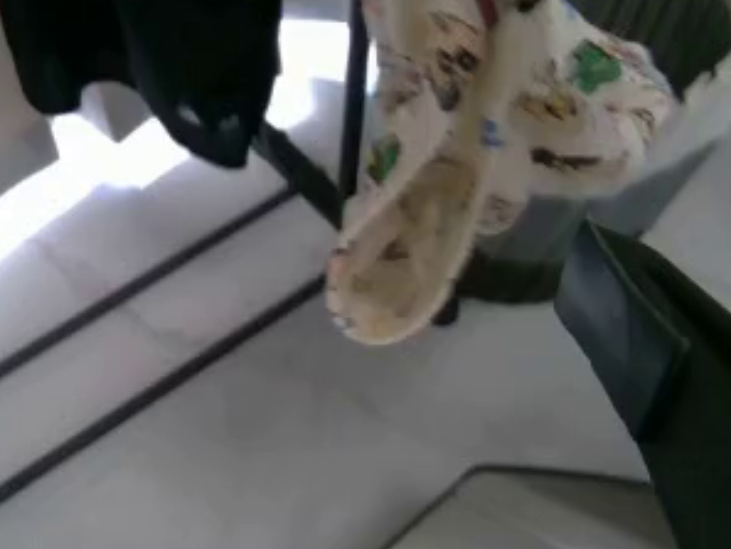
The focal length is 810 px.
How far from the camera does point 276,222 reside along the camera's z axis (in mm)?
1063

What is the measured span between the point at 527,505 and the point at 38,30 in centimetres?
53.1

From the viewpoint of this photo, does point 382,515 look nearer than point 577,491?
No

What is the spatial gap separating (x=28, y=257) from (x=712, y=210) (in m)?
0.89

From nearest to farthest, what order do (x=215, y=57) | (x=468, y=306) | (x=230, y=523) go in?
(x=215, y=57) → (x=230, y=523) → (x=468, y=306)

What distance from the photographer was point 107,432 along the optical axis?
2.859 feet

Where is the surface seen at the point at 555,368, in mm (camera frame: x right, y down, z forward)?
(210, 108, 985)

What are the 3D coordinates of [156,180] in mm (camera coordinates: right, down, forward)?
(-289, -129, 1081)

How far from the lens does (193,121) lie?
69.1 centimetres

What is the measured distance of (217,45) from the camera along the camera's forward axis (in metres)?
0.63

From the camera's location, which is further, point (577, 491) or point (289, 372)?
point (289, 372)

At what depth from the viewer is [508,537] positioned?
61.8 centimetres

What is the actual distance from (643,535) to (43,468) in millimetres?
589

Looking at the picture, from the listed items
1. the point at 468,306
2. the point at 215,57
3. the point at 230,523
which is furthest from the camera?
the point at 468,306

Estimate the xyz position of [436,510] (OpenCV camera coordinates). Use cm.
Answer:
(5.0, 17.9, 62.8)

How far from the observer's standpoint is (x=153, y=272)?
997mm

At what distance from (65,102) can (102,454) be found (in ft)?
1.32

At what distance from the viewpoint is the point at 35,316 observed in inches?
37.25

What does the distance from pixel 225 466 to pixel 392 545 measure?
312mm

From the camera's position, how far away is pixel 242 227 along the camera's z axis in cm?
105.0

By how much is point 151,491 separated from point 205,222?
0.37 meters

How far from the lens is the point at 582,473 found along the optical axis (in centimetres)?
65.7
